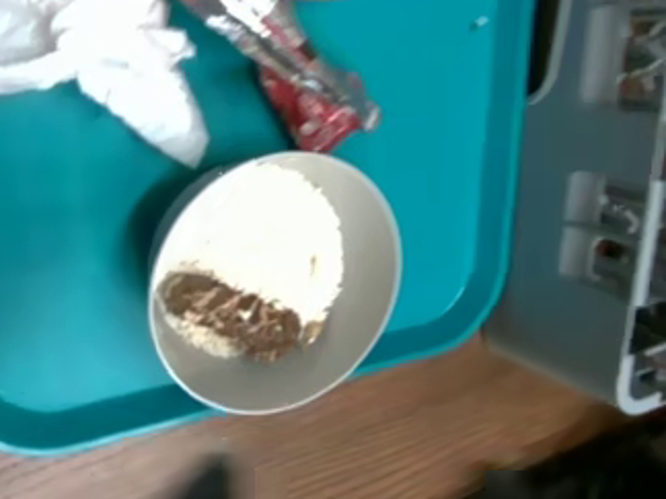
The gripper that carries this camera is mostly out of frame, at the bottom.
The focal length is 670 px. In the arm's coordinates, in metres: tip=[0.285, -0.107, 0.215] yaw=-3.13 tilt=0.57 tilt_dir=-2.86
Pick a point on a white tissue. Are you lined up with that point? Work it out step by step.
White tissue: at (62, 1)
Spot straight below the gripper: (69, 189)
Gap right in the image ≈ -0.002 m
Gap up in the image ≈ 0.072 m
Image right, in the arm's axes = (cos(yaw), sin(yaw)) = (cos(-3.13), sin(-3.13)) = (-1.000, -0.012)
Image up, in the arm's axes = (-sin(yaw), cos(yaw)) = (0.012, -1.000)
Move = gap right × image right + gap up × image up = -0.002 × (-1.000, -0.012) + 0.072 × (0.012, -1.000) = (0.003, -0.072) m
New position = tip + move = (0.285, -0.107) + (0.003, -0.072) = (0.288, -0.179) m
Length of the move = √(0.003² + (-0.072)²) = 0.072 m
Lined up (within 0.02 m)? 0.072 ≥ 0.02, so no
